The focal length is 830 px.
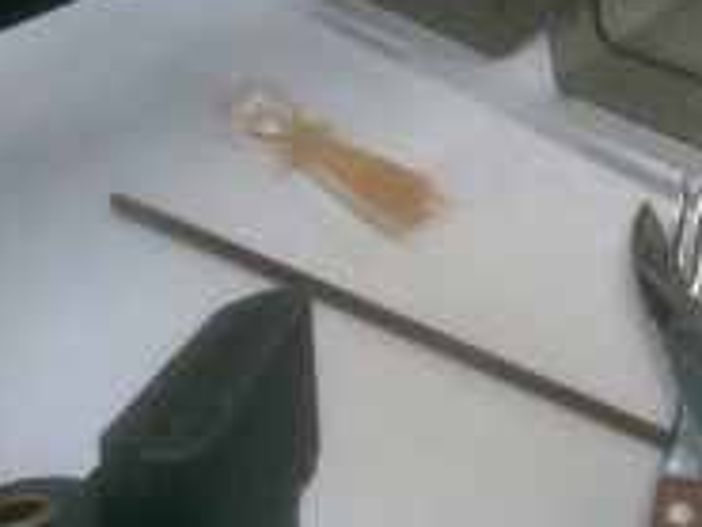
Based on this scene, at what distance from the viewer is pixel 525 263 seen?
265mm

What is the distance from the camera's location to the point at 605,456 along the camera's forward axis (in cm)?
20.4

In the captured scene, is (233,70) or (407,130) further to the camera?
(233,70)

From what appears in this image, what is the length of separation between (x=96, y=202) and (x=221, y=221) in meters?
0.07

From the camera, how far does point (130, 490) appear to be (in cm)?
6.9

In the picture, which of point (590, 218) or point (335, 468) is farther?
point (590, 218)

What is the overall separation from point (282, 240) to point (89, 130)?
0.15m

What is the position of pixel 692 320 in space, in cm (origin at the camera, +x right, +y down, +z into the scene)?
(9.5, 1.6, 21.8)

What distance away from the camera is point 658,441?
202mm

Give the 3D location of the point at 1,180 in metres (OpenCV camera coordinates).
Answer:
(-0.153, -0.037, 0.399)

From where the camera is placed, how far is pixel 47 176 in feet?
1.28

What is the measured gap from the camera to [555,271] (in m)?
0.26

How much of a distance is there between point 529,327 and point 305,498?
0.08m

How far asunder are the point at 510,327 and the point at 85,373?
0.14m

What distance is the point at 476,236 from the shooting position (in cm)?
28.1

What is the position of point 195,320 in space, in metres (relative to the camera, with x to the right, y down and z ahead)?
(-0.051, 0.019, 0.291)

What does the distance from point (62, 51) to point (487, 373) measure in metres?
0.35

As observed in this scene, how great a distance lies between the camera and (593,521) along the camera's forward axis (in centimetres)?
19.2

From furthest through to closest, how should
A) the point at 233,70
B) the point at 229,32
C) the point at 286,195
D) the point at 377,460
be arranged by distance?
the point at 229,32, the point at 233,70, the point at 286,195, the point at 377,460

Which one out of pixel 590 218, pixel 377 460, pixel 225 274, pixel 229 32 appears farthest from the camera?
pixel 229 32

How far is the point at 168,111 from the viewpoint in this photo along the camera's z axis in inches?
15.93

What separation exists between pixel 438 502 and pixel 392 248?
0.10 metres

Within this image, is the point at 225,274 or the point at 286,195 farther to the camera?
the point at 286,195
